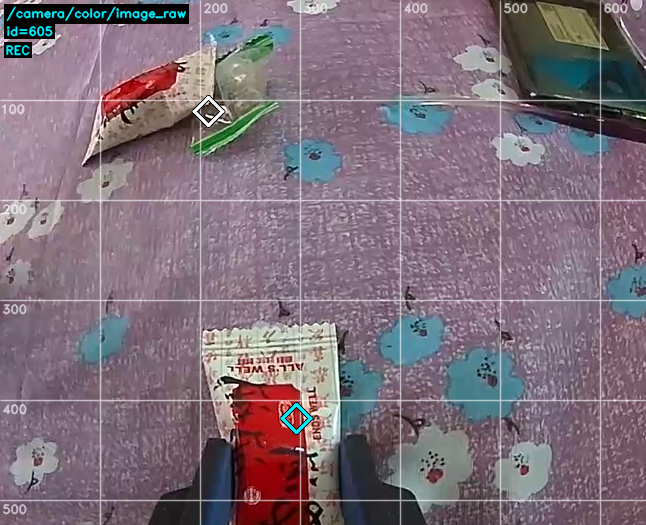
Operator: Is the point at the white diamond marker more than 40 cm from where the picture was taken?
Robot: No
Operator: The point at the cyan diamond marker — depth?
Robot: 11.8 cm
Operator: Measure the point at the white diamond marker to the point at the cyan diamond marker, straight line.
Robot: 12.2 cm
